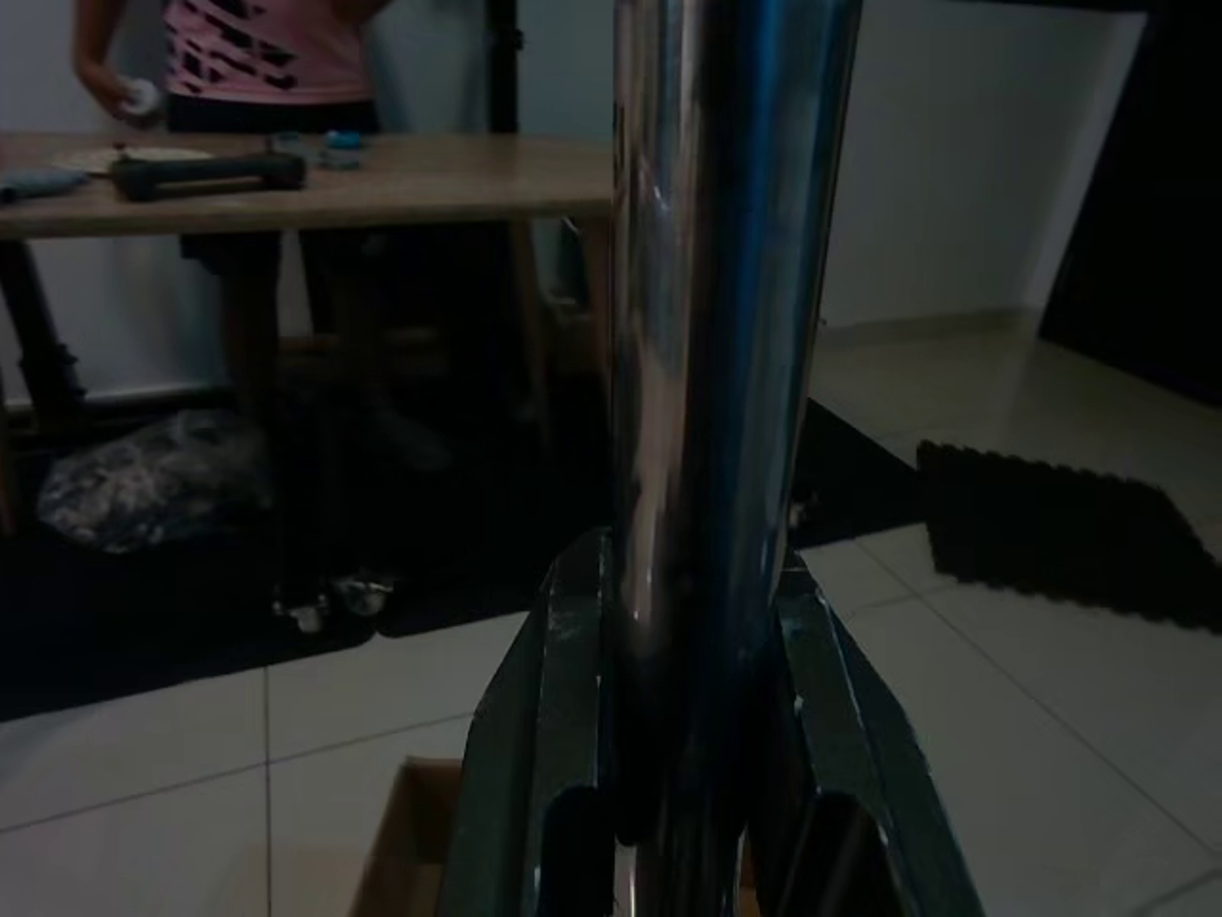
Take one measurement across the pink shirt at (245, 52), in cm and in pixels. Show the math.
True size ≈ 28.4 cm
Endpoints: (170, 52), (363, 52)
Size in the image = 363 − 170 = 193 px
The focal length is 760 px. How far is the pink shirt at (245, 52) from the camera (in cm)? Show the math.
Depth = focal length × true size / size in the image = 760 × 28.4 / 193 = 111.8 cm
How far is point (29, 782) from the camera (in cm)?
90.7
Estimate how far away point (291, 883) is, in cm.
82.9
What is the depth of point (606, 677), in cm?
7.5
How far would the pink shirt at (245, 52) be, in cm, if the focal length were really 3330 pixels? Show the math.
Depth = focal length × true size / size in the image = 3330 × 28.4 / 193 = 490.0 cm
